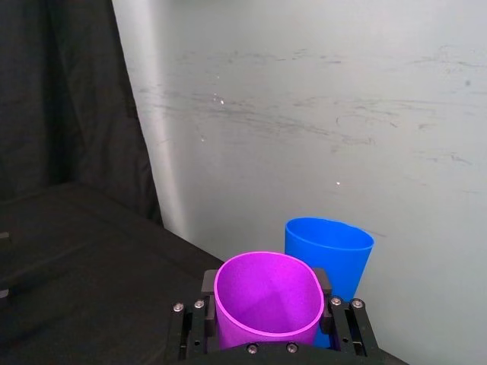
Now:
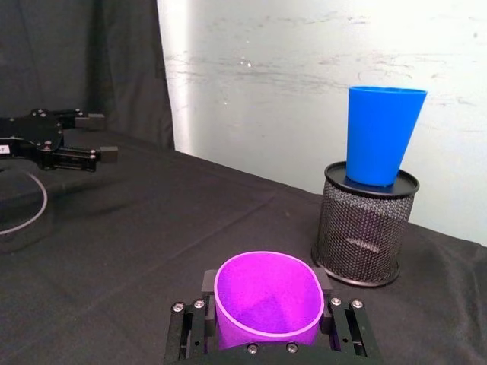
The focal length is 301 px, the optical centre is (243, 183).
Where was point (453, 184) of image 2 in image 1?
[451, 248]
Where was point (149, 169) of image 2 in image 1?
[97, 252]
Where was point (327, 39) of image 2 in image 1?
[300, 78]
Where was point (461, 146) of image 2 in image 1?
[457, 207]
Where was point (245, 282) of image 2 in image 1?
moved
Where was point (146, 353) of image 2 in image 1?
out of view
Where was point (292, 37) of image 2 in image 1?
[263, 75]
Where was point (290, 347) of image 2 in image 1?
on the gripper
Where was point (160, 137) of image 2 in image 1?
[137, 177]
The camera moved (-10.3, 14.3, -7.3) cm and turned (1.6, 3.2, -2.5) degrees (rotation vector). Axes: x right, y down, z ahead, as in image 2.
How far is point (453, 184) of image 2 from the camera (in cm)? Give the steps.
Match in image 1: (451, 248)
Lens distortion: small
With the camera's turn undone = (451, 248) rotated by (-1.6, -3.2, 2.5) degrees = (425, 263)
Disparity in y = 263 - 184 = 79 px
Pixels from centre = 263 - 183 = 80 px
Depth = (focal length * move down - pixels from centre * move ahead) / disparity = (301 * 14.3 - 80 * (-7.3)) / 79 = (4304.3 - (-584)) / 79 = 4888.3 / 79 = 61.9 cm
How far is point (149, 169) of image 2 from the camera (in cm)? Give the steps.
Match in image 1: (97, 252)
Lens distortion: small
With the camera's turn undone = (97, 252) rotated by (-1.6, -3.2, 2.5) degrees = (71, 256)
Disparity in y = 256 - 169 = 87 px
Pixels from centre = 256 - 183 = 73 px
Depth = (focal length * move down - pixels from centre * move ahead) / disparity = (301 * 14.3 - 73 * (-7.3)) / 87 = (4304.3 - (-532.9)) / 87 = 4837.2 / 87 = 55.6 cm
